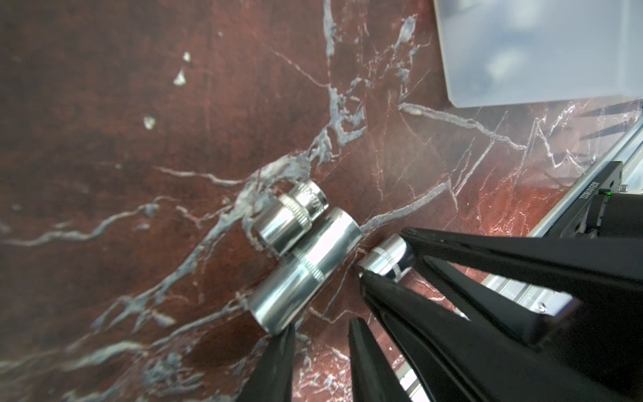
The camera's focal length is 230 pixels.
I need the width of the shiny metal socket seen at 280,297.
16 mm
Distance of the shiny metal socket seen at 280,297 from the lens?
79 mm
